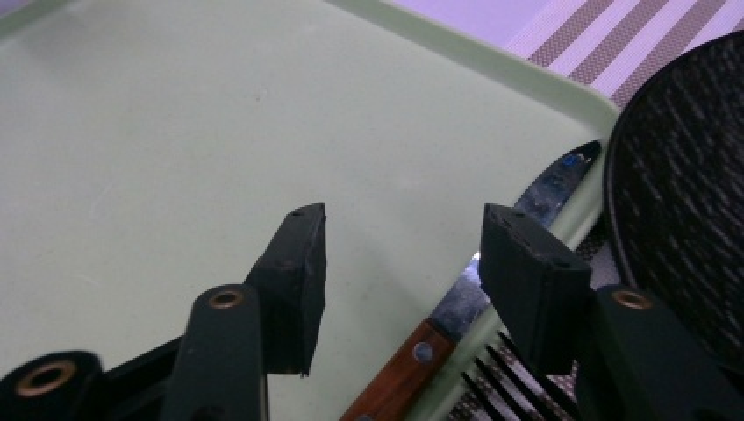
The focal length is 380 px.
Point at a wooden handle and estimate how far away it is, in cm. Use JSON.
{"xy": [383, 404], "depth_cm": 11.2}
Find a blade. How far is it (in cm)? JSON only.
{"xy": [543, 199], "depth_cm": 14.6}
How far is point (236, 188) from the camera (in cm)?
17.7
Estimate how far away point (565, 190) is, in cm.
14.7
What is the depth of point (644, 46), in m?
0.19
